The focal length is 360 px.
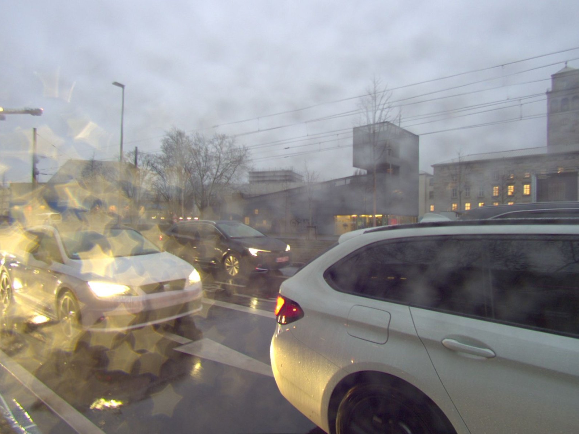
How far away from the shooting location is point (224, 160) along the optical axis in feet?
255

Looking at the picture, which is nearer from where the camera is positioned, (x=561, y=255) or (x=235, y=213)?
(x=561, y=255)

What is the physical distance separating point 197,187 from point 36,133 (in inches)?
1350

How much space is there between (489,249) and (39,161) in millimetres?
40443

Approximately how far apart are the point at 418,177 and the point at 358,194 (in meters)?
10.5

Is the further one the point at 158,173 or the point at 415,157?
the point at 158,173

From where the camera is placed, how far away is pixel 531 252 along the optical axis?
1744mm

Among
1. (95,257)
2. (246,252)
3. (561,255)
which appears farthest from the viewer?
(246,252)

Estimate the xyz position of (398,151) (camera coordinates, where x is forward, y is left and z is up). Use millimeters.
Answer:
(45122, -13562, 7950)

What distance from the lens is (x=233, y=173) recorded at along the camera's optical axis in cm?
7929

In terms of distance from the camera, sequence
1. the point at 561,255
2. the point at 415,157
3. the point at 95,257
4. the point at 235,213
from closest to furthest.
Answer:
the point at 561,255, the point at 95,257, the point at 415,157, the point at 235,213

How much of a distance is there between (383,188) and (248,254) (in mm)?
36372

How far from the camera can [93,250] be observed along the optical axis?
6099mm

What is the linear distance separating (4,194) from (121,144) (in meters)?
25.5

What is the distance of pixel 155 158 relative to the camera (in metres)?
62.8

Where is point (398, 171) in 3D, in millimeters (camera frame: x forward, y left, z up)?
(45383, -13670, 5552)

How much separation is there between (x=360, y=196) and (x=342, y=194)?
2626mm

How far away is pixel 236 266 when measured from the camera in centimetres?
901

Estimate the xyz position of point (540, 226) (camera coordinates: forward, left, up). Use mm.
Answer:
(1708, -1177, -46)

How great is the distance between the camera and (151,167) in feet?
213

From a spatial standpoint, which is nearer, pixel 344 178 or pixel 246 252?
pixel 246 252

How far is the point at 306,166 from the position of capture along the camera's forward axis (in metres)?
26.4

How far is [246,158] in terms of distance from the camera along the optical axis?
77.7 meters
